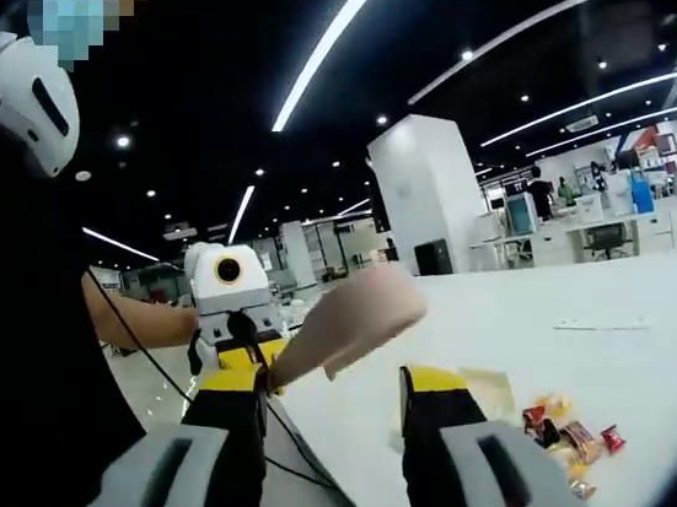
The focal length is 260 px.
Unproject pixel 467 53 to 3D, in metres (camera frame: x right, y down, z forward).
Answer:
(1.324, -2.038, 1.801)

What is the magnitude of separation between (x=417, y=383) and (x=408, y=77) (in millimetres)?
3154

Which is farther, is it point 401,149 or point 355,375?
point 401,149

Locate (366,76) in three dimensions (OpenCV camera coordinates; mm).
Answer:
(307, -1874, 2275)

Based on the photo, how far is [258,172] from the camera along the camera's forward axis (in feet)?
12.936

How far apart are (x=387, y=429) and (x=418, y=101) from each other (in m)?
3.539

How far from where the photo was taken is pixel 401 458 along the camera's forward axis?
0.919 ft

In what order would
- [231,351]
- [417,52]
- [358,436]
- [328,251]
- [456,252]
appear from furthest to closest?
[328,251], [456,252], [417,52], [358,436], [231,351]

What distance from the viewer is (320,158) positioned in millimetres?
4075

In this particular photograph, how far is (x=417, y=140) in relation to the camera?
2.949 meters

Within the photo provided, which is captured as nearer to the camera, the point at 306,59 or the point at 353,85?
the point at 306,59

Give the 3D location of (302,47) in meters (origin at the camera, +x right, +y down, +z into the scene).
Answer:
(-0.300, -1.798, 1.714)

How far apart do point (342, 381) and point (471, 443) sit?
596 mm

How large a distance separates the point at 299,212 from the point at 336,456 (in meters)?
5.321

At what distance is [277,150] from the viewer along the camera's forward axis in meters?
3.461

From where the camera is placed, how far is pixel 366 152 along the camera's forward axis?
4202 millimetres

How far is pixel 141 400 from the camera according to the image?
6.466 feet

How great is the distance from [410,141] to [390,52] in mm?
1295

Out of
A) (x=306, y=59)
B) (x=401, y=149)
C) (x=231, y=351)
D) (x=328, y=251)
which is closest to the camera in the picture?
(x=231, y=351)

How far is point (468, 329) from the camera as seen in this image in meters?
0.658

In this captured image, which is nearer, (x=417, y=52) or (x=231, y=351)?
(x=231, y=351)

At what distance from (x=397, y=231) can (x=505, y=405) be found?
347.8 centimetres

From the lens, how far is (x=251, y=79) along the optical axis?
1957 millimetres
